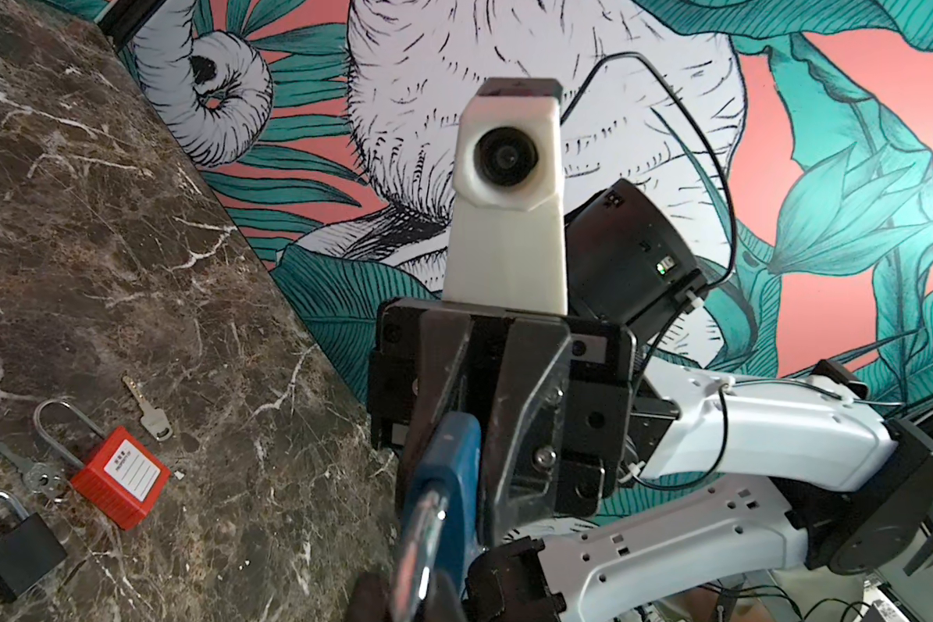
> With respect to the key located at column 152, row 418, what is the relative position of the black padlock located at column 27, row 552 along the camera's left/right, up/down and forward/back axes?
left by 3 mm, down by 36 mm, back by 127 mm
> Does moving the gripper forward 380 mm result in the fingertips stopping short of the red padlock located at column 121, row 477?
nope
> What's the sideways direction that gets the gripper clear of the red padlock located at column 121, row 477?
right
